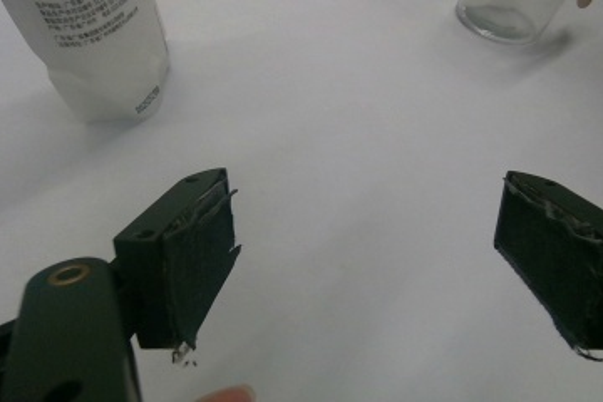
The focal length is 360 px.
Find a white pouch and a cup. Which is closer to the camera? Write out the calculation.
White pouch: pixel (96, 37), depth: about 15.9 cm
Cup: pixel (510, 20), depth: about 32.1 cm
Comparison: 15.9 < 32.1
Closer: white pouch
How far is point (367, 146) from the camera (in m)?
0.22
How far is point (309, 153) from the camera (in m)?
0.21
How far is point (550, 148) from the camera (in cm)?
24.6
